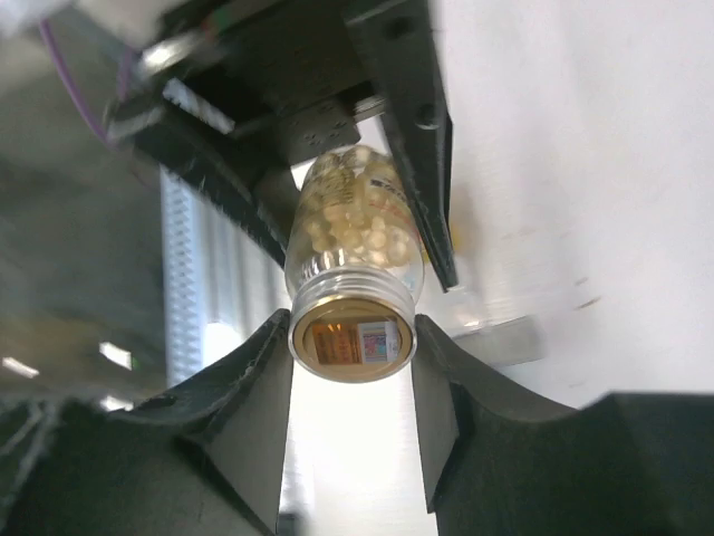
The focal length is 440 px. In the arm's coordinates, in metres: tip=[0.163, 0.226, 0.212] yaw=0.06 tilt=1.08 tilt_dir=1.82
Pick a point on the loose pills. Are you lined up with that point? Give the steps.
Loose pills: pixel (351, 218)
Going straight down, the gripper lands at: (354, 322)
Error right in the image ≈ 0.002 m
Error up in the image ≈ 0.034 m
Image right, in the arm's axes = (cos(yaw), sin(yaw)) = (cos(0.06), sin(0.06)) = (0.998, 0.060)
Image up, in the arm's axes = (-sin(yaw), cos(yaw)) = (-0.060, 0.998)
Move = error right × image right + error up × image up = 0.002 × (0.998, 0.060) + 0.034 × (-0.060, 0.998) = (0.000, 0.034) m
Goal = tip + move = (0.163, 0.226) + (0.000, 0.034) = (0.163, 0.260) m
Distance to move = √(0.000² + 0.034²) = 0.034 m
Lined up (within 0.02 m)? 0.034 ≥ 0.02, so no
